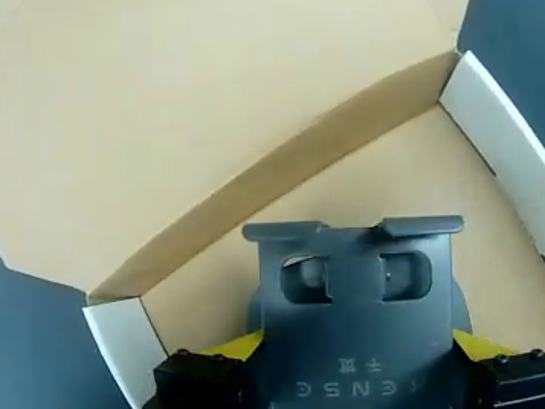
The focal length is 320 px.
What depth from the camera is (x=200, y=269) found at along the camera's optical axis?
0.516 ft

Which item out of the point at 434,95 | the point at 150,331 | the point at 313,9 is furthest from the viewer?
the point at 150,331

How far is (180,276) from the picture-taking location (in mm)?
160

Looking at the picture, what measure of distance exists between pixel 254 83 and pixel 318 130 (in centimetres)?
2.9

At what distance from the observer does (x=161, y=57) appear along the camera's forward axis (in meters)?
0.106

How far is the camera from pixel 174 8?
10.2cm

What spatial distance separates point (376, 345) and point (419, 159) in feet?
0.291

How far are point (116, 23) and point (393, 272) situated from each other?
13.9 centimetres

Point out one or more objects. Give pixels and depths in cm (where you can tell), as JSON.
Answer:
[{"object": "dark grey metal phone stand", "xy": [354, 330], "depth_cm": 9.0}, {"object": "box floor", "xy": [466, 209]}]

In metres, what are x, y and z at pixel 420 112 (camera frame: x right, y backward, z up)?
(0.068, -0.136, 0.045)

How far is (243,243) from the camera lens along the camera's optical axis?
0.502 ft

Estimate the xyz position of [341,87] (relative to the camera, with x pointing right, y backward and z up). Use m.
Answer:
(0.023, -0.107, 0.042)

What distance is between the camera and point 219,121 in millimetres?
113

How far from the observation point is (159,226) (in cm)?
12.4

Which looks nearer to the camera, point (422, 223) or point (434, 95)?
point (422, 223)

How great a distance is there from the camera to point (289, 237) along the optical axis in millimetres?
96

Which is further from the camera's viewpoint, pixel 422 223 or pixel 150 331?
pixel 150 331
